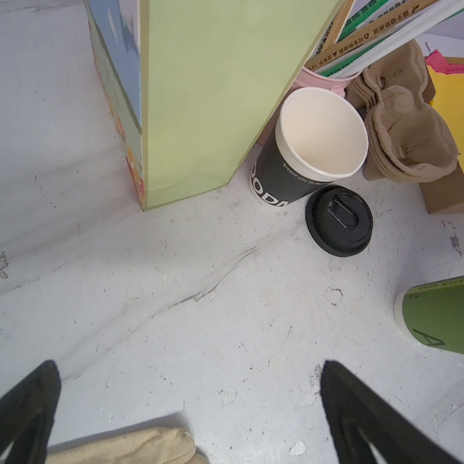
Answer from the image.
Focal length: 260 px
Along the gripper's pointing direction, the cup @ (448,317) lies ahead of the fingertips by 13.1 centimeters.
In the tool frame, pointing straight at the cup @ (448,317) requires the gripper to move down.
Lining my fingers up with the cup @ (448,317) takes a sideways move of 25.8 centimeters to the right.
